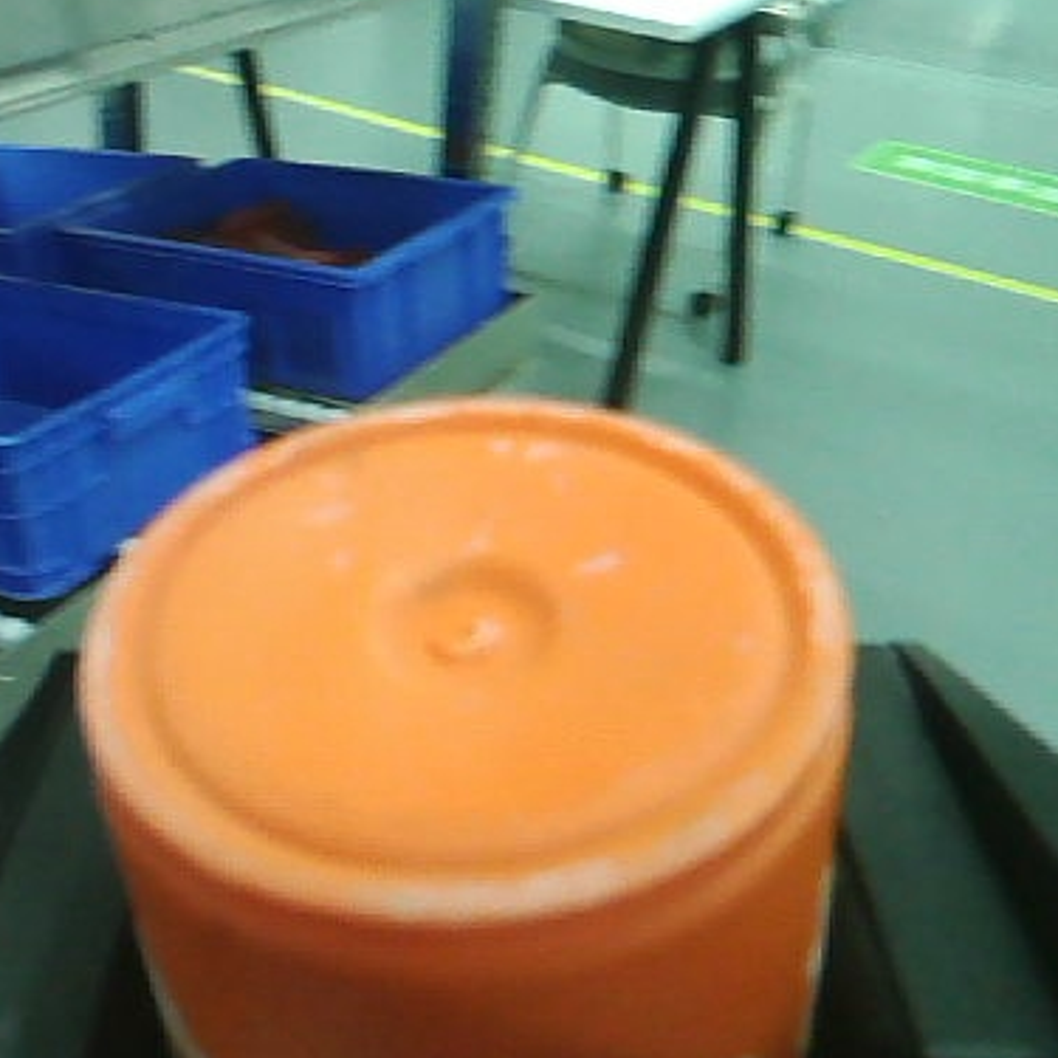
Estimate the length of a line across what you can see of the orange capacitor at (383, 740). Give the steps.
Physical size ≈ 4.9 cm
Endpoints: (88, 740), (850, 740)
Size in the image = 850 - 88 = 762 px
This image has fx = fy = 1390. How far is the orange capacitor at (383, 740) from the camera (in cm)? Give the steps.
Distance = focal length × physical size / size in the image = 1390 × 4.9 / 762 = 8.9 cm
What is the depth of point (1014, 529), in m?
2.53
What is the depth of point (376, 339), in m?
1.51
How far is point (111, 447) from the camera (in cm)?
118.8
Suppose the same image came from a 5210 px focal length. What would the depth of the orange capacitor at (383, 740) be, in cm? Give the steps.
Distance = focal length × physical size / size in the image = 5210 × 4.9 / 762 = 33.5 cm
